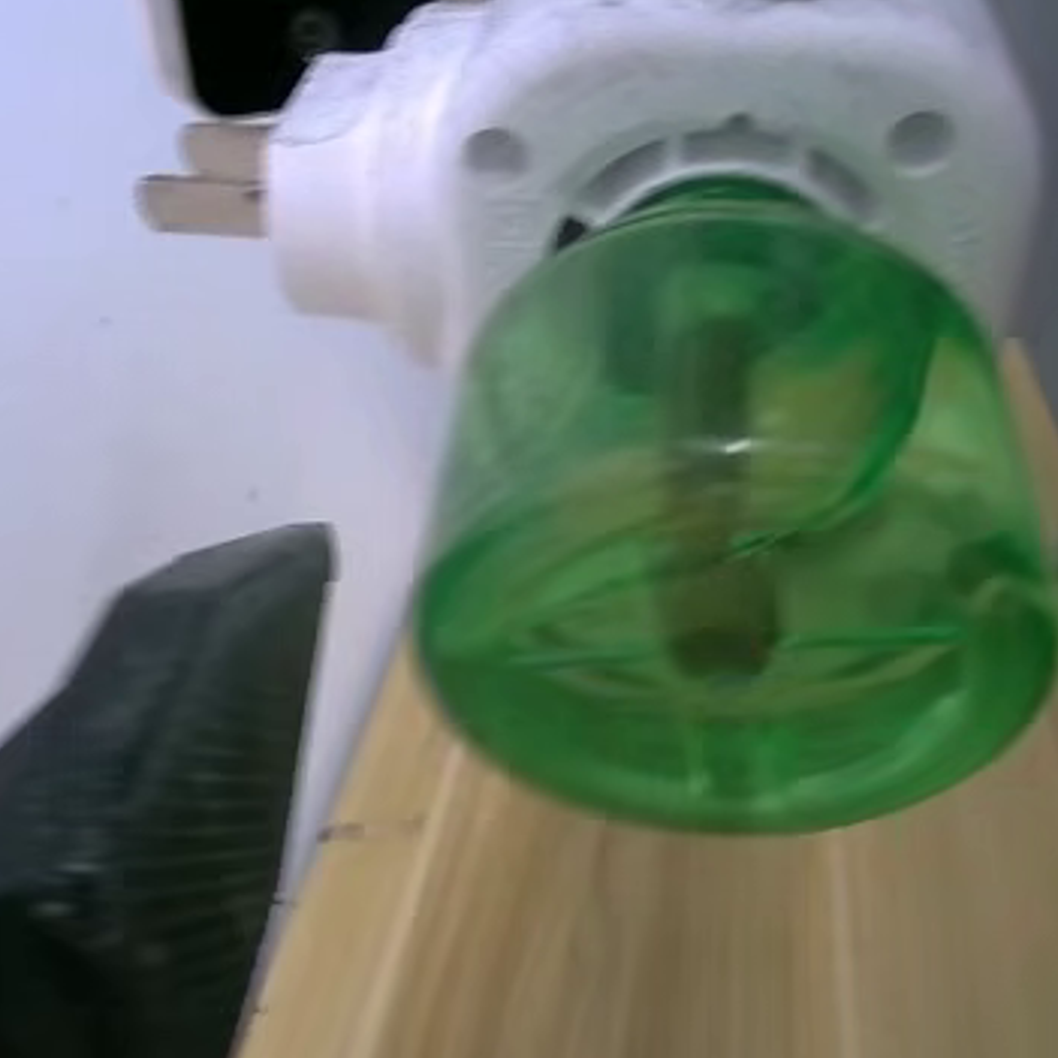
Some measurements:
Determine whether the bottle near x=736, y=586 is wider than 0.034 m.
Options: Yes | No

Yes

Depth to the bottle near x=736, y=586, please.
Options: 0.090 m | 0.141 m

0.090 m

